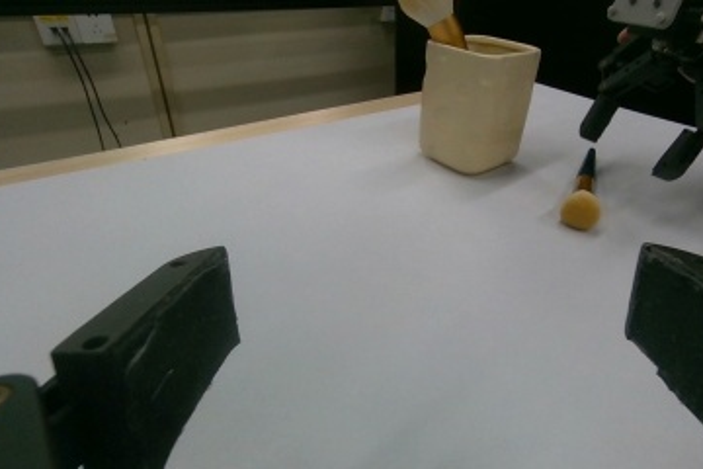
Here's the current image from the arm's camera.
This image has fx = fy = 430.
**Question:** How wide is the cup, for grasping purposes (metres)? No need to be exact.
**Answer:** Around 0.10 meters.

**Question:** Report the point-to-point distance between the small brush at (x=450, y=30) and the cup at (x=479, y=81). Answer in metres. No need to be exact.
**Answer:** Around 0.05 meters.

